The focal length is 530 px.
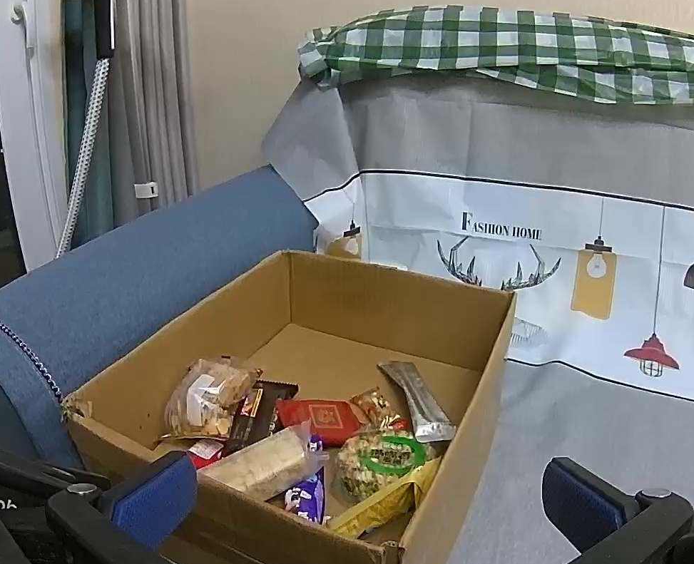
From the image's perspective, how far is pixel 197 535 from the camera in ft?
1.105

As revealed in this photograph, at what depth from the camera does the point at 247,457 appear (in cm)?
39.8

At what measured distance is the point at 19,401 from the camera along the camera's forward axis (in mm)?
362

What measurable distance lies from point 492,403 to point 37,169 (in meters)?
1.151

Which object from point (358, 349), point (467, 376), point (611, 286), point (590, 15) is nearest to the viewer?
point (467, 376)

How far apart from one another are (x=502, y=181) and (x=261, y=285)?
0.421m

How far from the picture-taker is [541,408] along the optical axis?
1.829 ft

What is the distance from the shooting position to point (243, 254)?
25.73 inches

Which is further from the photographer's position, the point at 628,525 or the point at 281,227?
the point at 281,227

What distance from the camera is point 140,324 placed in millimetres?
488

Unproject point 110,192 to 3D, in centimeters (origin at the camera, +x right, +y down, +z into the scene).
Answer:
(-48.0, -19.0, 100.7)

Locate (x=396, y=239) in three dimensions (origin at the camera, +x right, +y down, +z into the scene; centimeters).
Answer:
(7.8, -6.9, 85.0)

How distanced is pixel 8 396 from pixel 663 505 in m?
0.436

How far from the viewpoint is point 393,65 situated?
2.620 feet

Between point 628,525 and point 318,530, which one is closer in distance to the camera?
point 628,525

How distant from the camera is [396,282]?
587 millimetres

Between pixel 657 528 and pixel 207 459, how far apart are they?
1.387 ft

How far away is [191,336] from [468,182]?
0.503 metres

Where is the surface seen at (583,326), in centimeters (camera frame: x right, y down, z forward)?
(32.7, 5.7, 68.8)

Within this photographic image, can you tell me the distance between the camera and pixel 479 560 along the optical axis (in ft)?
1.249

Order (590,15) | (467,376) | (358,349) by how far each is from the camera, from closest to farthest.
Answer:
1. (467,376)
2. (358,349)
3. (590,15)

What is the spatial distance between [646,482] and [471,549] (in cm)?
20.0

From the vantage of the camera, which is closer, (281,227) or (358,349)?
(358,349)
